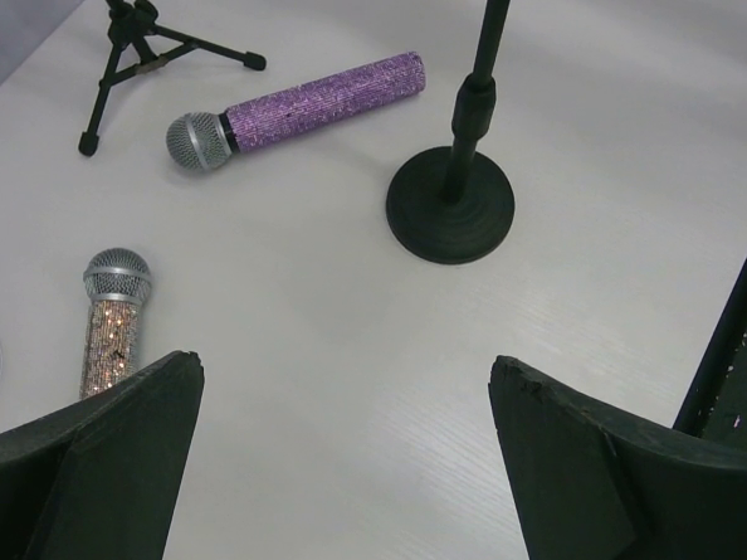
Relative to the TCP, is the small round-based stand @ (450,198) off to the right?
Answer: Yes.
What lateral offset separates the microphone @ (201,139) from the gripper's fingertips?
Answer: 12.5 cm to the left.
Estimate the camera's range to the small round-based stand @ (450,198).
Answer: 40.6 cm.
The microphone @ (201,139) — how far ahead of the fingertips along the approach axis?
Answer: 29.4 cm.
